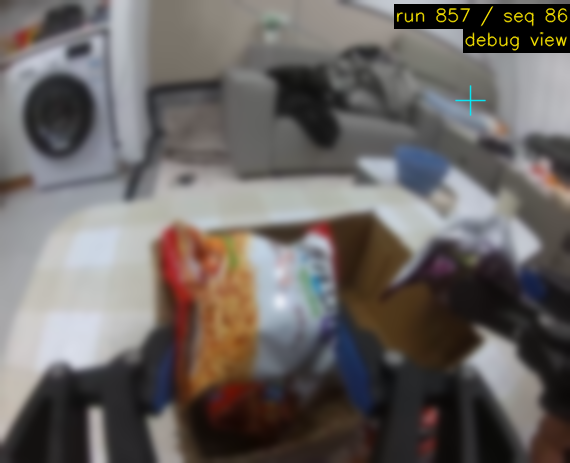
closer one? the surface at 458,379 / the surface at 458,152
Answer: the surface at 458,379
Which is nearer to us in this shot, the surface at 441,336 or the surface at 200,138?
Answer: the surface at 441,336
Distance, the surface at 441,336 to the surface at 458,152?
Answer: about 6 ft
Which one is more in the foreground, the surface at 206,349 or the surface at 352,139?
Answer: the surface at 206,349
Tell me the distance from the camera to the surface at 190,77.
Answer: about 6 ft
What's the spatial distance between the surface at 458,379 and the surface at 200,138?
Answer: about 8 ft
